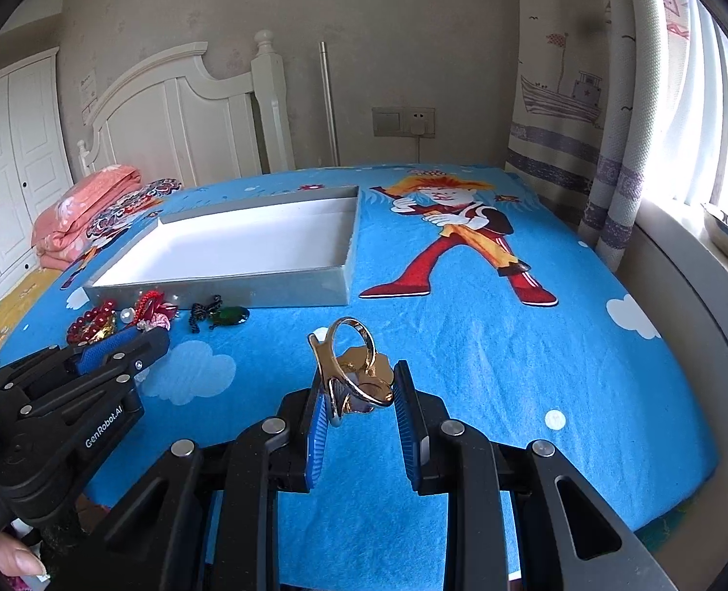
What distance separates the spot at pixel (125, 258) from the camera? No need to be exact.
11 inches from the camera.

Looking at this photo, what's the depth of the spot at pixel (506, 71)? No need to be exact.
22 inches.

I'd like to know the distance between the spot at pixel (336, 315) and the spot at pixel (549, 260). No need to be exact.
8 inches or so.

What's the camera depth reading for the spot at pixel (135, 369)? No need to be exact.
I'd estimate 5 inches.

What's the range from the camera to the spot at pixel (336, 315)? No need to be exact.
8 inches.

